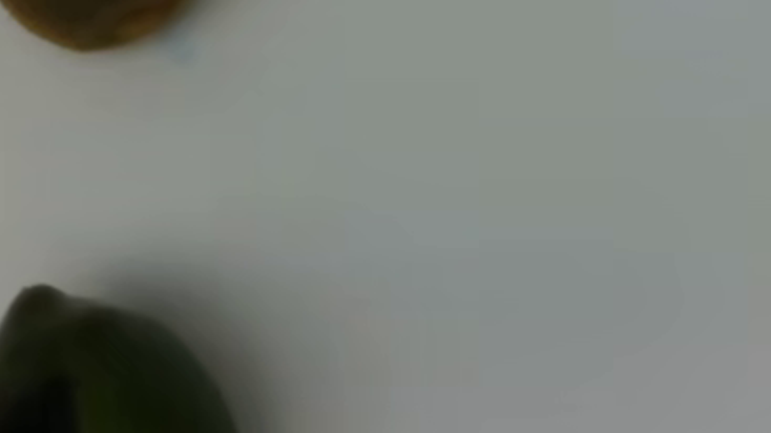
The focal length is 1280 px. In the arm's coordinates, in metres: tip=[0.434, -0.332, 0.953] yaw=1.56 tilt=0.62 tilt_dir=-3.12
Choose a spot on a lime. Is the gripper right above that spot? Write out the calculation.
Lime: pixel (146, 423)
Where the gripper would land: (481, 391)
Offset right in the picture ≈ -0.073 m
Offset up in the picture ≈ -0.006 m
Picture right, in the arm's axes = (cos(yaw), sin(yaw)) = (cos(1.56), sin(1.56)) = (0.011, 1.000)
Picture up, in the arm's axes = (-sin(yaw), cos(yaw)) = (-1.000, 0.011)
Move = offset right × picture right + offset up × picture up = -0.073 × (0.011, 1.000) + (-0.006) × (-1.000, 0.011) = (0.005, -0.073) m
Goal = tip + move = (0.434, -0.332) + (0.005, -0.073) = (0.439, -0.405) m
Length of the move = √(0.005² + (-0.073)²) = 0.073 m
Lined up (within 0.02 m)? 0.073 ≥ 0.02, so no
